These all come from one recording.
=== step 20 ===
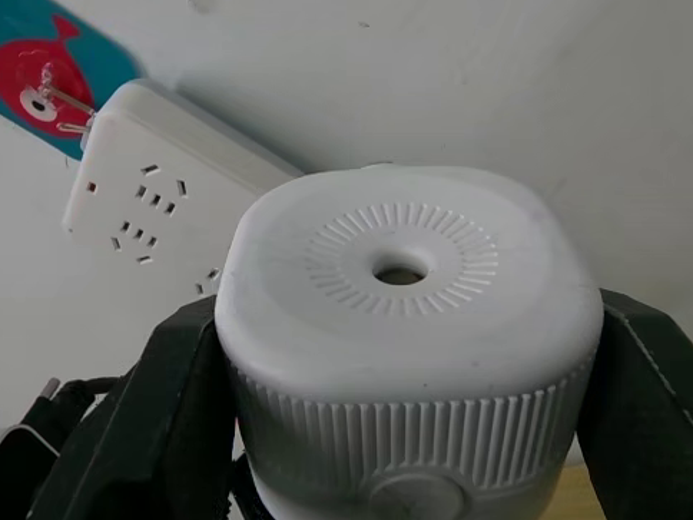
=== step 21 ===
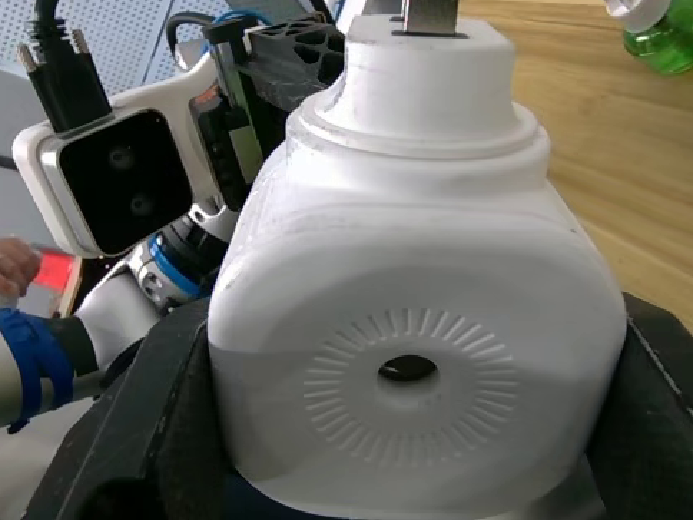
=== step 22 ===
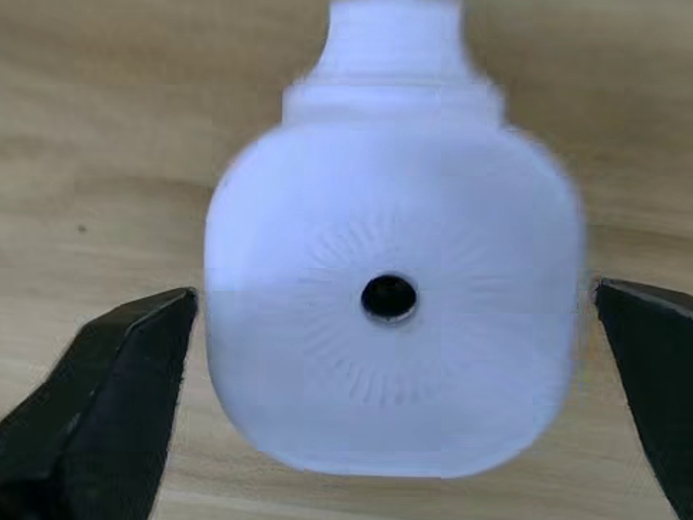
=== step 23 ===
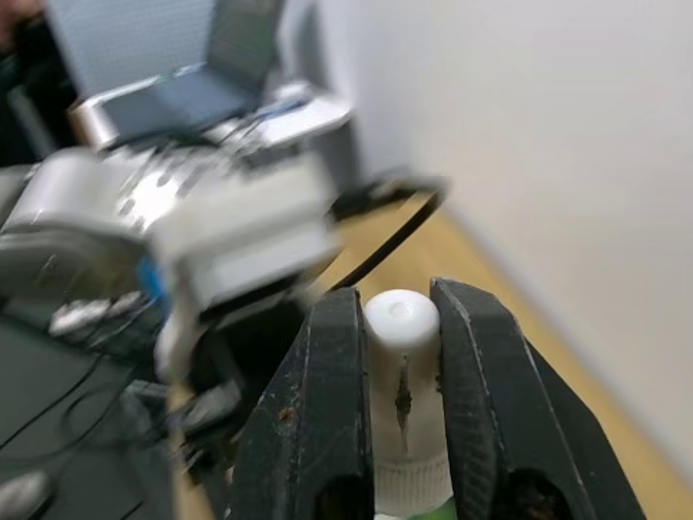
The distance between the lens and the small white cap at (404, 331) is 3.5 inches.
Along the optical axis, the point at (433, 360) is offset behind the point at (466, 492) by 0.8 inches.
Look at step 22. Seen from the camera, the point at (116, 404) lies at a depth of 2.7 inches.
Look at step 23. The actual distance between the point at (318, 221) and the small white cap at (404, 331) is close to 3.1 inches.
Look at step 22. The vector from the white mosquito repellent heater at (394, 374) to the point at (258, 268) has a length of 1.0 inches.
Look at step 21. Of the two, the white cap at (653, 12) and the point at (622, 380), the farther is the white cap at (653, 12).
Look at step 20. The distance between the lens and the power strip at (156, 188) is 8.5 inches.
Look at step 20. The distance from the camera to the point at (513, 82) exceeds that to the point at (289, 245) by 4.2 inches.
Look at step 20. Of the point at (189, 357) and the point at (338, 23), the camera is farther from the point at (338, 23).
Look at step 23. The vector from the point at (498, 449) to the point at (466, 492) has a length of 0.4 inches.
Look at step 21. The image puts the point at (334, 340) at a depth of 2.9 inches.
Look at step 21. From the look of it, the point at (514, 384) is 3.0 inches from the camera.
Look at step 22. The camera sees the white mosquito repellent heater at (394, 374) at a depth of 3.5 inches.
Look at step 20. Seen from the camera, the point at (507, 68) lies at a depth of 7.7 inches.
